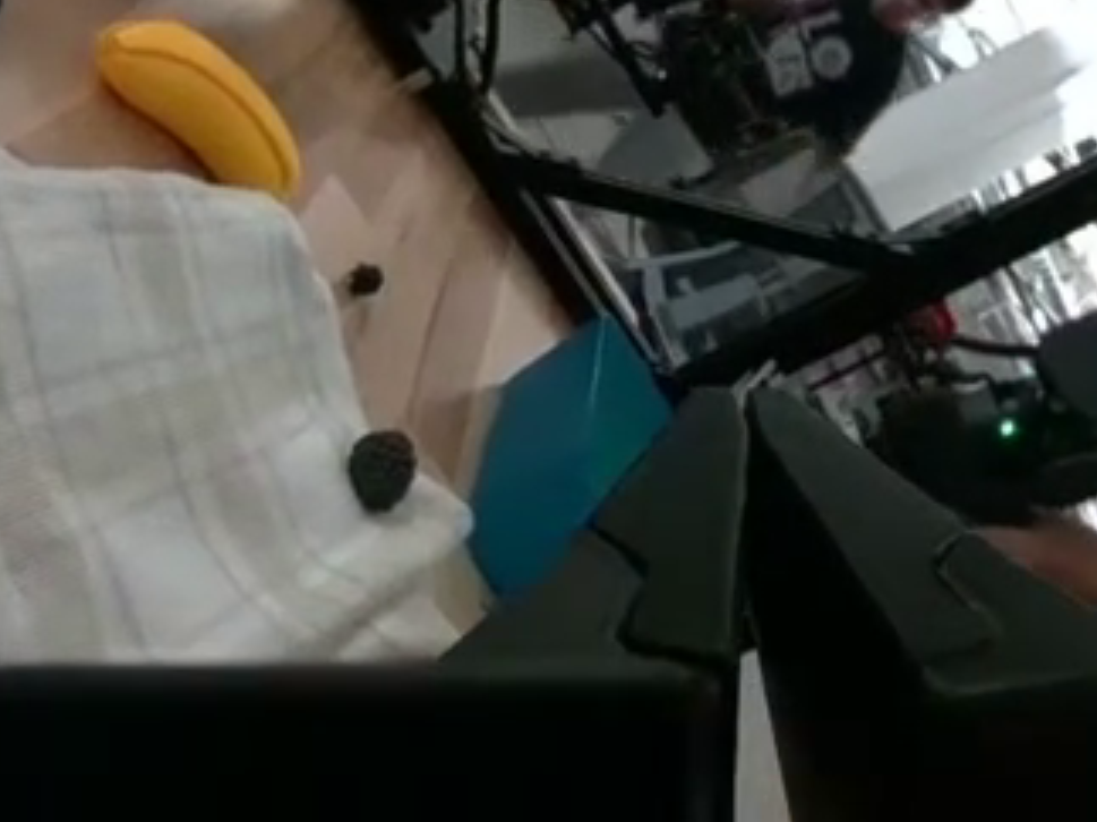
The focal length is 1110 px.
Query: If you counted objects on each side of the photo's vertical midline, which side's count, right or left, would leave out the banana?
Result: right
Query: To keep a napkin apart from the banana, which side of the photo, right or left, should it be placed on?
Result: right
